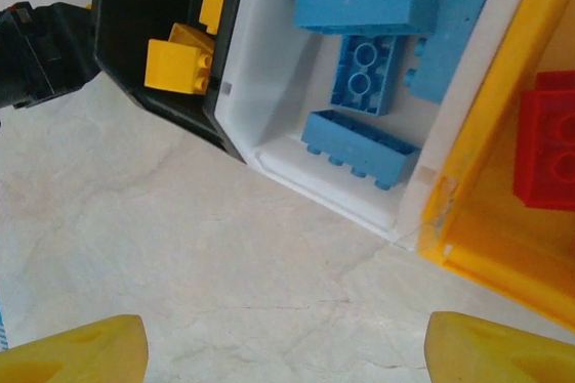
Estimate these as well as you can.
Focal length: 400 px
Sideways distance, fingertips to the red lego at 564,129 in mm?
Right by 116 mm.
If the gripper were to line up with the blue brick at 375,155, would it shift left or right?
Right.
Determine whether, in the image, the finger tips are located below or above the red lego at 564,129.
Below.
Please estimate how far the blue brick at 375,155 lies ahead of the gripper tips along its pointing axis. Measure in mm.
About 138 mm.
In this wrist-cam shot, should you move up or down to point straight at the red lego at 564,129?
Up.
